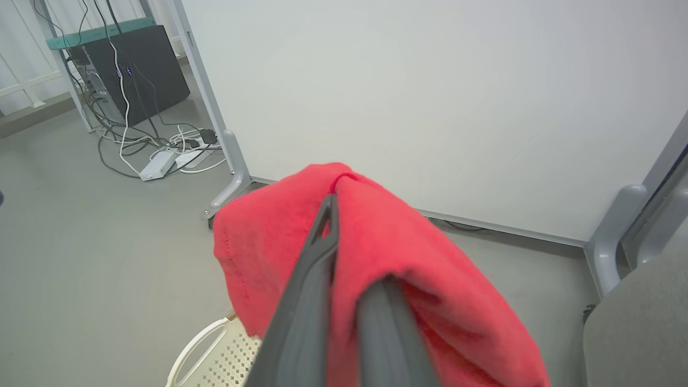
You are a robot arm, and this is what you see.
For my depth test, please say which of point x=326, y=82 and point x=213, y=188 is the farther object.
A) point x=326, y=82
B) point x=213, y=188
B)
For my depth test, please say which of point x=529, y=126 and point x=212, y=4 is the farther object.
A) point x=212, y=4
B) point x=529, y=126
A)
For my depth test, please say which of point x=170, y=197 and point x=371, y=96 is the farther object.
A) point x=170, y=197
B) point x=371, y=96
A)
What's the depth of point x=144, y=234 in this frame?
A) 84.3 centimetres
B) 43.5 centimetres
A)
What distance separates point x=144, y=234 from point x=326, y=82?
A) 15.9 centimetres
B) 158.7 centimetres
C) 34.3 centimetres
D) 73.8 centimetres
D)
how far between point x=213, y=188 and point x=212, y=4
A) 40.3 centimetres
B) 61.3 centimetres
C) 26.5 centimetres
B)
